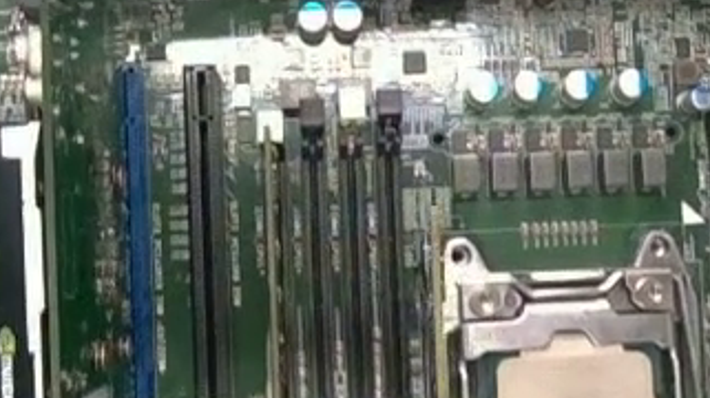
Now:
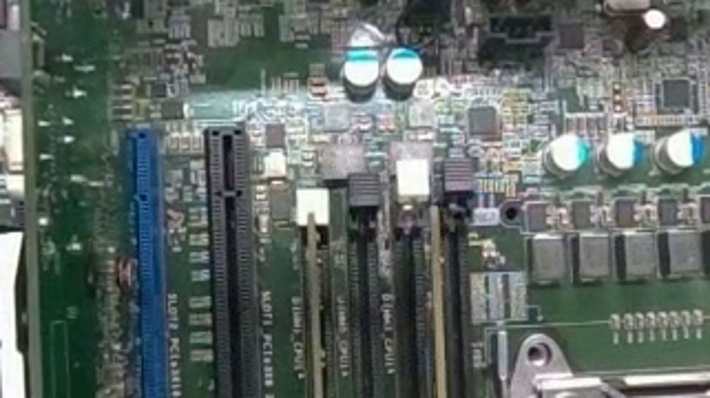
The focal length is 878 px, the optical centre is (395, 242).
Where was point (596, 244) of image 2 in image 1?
[506, 163]
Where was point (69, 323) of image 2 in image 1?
[75, 197]
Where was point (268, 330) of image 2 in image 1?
[235, 234]
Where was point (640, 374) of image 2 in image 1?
[544, 272]
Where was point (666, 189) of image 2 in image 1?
[568, 119]
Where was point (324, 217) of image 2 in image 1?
[279, 135]
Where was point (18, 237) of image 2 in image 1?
[37, 125]
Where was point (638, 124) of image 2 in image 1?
[544, 66]
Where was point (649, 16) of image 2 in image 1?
out of view
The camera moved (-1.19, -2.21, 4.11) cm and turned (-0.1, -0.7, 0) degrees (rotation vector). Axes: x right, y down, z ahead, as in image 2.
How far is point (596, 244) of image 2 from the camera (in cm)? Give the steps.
Match in image 1: (506, 163)
Lens distortion: small
Without the rotation = (506, 163) rotated by (0.1, 0.7, 0) degrees = (517, 161)
Parallax in y = 161 − 244 = -83 px
Pixels from centre = 161 − 242 = -81 px
Depth = (focal length × move down − pixels from centre × move ahead) ÷ parallax = (878 × (-2.21) − (-81) × 4.11) ÷ (-83) = (-1940.38 − (-332.91)) ÷ (-83) = -1607.47 ÷ (-83) = 19.4 cm
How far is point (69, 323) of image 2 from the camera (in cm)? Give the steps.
Match in image 1: (75, 197)
Lens distortion: small
Without the rotation = (75, 197) rotated by (0.1, 0.7, 0) degrees = (87, 196)
Parallax in y = 196 − 323 = -127 px
Pixels from centre = 196 − 242 = -46 px
Depth = (focal length × move down − pixels from centre × move ahead) ÷ parallax = (878 × (-2.21) − (-46) × 4.11) ÷ (-127) = (-1940.38 − (-189.06)) ÷ (-127) = -1751.32 ÷ (-127) = 13.8 cm
